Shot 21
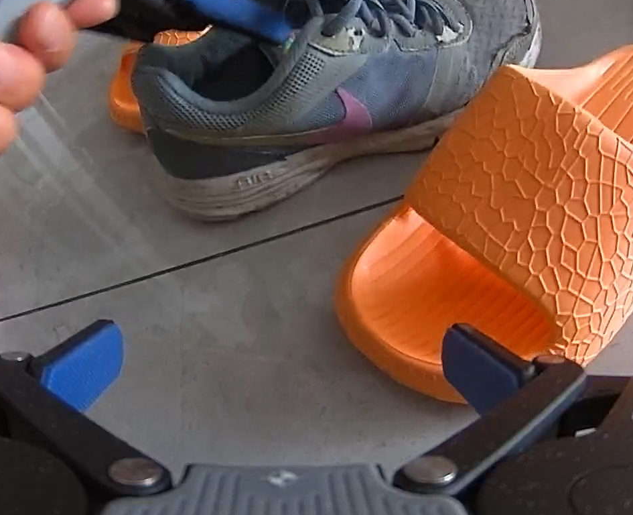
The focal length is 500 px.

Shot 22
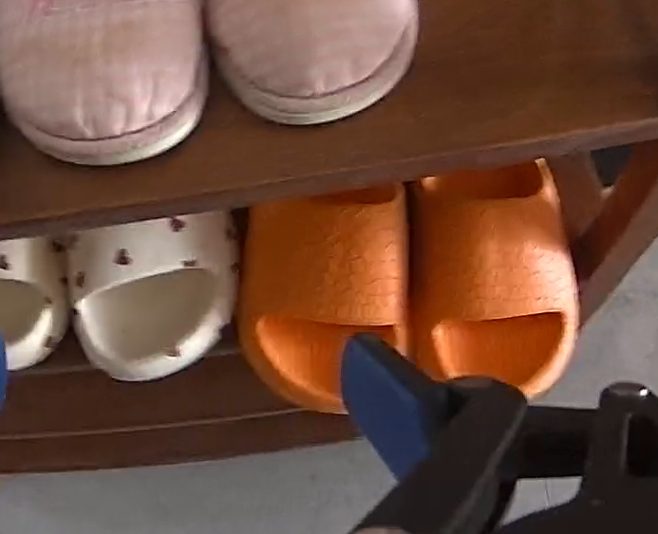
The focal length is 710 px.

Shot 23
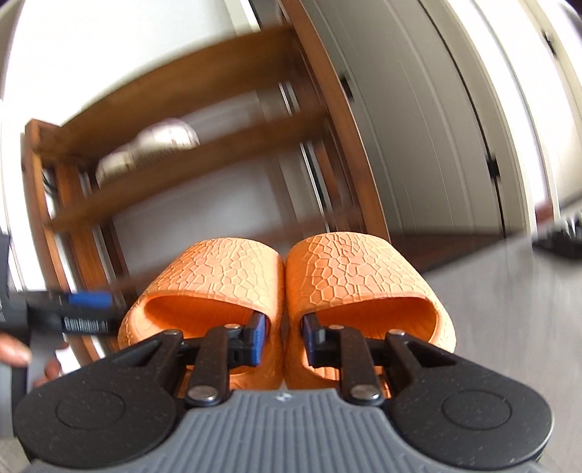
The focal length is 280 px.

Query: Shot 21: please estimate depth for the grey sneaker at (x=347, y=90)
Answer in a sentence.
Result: The range from the camera to the grey sneaker at (x=347, y=90) is 21.2 cm.
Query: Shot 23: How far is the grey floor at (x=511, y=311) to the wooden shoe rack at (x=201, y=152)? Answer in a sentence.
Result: The real-world distance between the grey floor at (x=511, y=311) and the wooden shoe rack at (x=201, y=152) is approximately 68.7 cm.
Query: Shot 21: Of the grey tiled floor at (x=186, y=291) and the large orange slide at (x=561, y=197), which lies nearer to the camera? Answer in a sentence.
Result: For the grey tiled floor at (x=186, y=291) versus the large orange slide at (x=561, y=197), closer to the camera is the large orange slide.
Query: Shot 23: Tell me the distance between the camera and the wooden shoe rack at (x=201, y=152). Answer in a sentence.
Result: The wooden shoe rack at (x=201, y=152) lies at roughly 46.4 cm from the camera.
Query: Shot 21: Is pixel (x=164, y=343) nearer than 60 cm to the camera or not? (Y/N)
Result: Y.
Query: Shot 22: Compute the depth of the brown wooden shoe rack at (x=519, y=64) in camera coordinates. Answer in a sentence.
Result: The scene depth at the brown wooden shoe rack at (x=519, y=64) is 31.5 cm.
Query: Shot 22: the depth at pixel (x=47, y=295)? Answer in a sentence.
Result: Pixel (x=47, y=295) has a depth from the camera of 40.8 cm.
